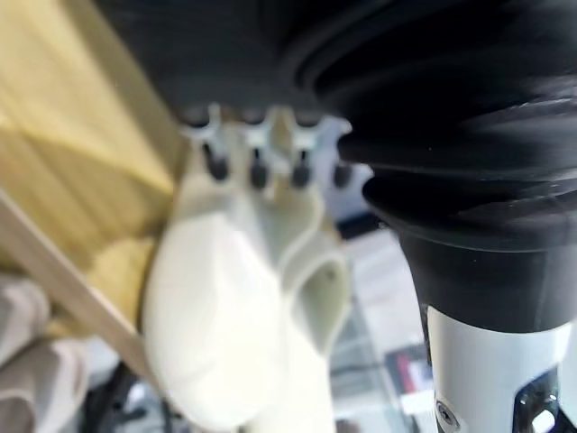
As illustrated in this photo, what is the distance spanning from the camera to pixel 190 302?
0.166m

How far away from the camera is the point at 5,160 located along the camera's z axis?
128 mm

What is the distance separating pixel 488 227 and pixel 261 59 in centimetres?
6.7

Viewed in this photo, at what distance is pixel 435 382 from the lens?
117 mm

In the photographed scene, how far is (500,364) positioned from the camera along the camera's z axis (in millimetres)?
91

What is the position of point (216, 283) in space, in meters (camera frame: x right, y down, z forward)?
(-0.048, 0.031, 0.172)

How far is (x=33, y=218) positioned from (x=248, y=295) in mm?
117

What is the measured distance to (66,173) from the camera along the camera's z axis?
14.8 cm

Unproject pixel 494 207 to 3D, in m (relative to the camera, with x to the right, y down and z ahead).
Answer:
(0.047, -0.006, 0.067)

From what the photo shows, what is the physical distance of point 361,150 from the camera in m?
0.073

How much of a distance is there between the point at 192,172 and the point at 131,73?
7.0cm

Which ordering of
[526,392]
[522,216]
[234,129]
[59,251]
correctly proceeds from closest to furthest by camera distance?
[522,216]
[526,392]
[59,251]
[234,129]

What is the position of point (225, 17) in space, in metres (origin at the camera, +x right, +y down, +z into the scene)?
(-0.014, -0.045, 0.059)

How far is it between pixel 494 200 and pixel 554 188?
0.47 inches

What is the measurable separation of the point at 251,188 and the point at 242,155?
0.024 m

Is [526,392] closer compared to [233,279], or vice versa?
[526,392]

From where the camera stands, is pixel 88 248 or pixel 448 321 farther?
pixel 88 248

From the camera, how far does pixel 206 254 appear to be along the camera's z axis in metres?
0.177

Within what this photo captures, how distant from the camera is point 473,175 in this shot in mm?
60

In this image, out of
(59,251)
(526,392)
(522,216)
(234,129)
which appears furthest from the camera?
(234,129)

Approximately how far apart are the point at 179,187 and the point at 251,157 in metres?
0.080

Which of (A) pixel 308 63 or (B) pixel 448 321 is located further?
(B) pixel 448 321

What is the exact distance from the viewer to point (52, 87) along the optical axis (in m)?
0.142
